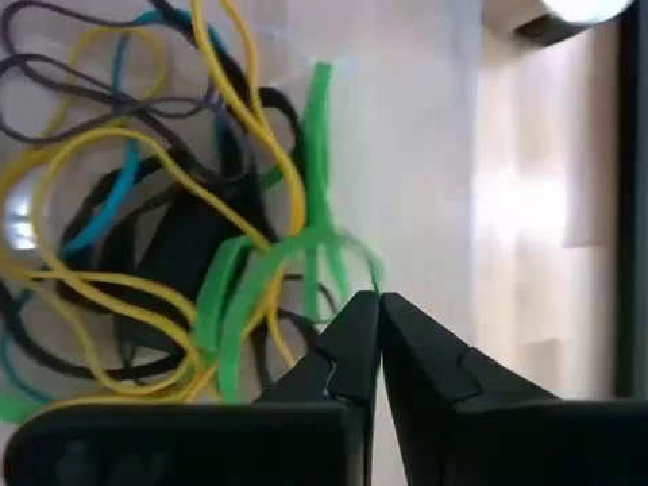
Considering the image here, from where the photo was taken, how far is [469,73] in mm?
225

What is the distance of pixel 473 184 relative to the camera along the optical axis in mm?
230

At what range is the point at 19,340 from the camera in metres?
0.14

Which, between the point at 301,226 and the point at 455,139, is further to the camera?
the point at 455,139

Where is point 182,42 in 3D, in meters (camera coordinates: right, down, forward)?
(-0.051, -0.072, 0.160)

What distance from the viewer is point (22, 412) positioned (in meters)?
0.14

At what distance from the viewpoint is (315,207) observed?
16.0 cm

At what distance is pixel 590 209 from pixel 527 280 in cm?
7.4

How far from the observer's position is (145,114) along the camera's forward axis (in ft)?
0.47

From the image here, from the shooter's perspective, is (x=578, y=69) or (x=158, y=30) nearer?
(x=158, y=30)

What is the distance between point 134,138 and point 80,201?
0.103 feet

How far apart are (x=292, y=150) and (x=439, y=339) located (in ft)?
0.35

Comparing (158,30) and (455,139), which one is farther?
(455,139)

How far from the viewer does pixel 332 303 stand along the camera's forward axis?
19.1 centimetres

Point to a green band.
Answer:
[250,285]

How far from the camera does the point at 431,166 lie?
0.711ft

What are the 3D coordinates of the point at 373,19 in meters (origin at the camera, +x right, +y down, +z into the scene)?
(0.023, -0.101, 0.197)

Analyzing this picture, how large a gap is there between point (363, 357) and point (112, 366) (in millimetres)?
107
